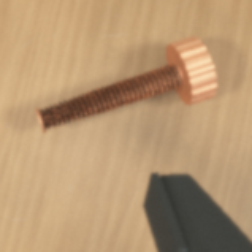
The direct distance between the bolt at (181, 73) and the spot at pixel (236, 130) works out to 3.7 centimeters.
The distance from the camera to the spot at pixel (172, 13) is 18.6 centimeters.
The distance between the camera and the spot at pixel (203, 54) comes out to 16.1 centimeters.
Between the spot at pixel (154, 83) and the spot at pixel (76, 168), the distance is 4.4 centimeters.
The straight-line distance between the spot at pixel (172, 13) and the spot at pixel (211, 12) is 1.7 centimeters.
The photo places the spot at pixel (211, 12) at a depth of 18.9 centimeters.
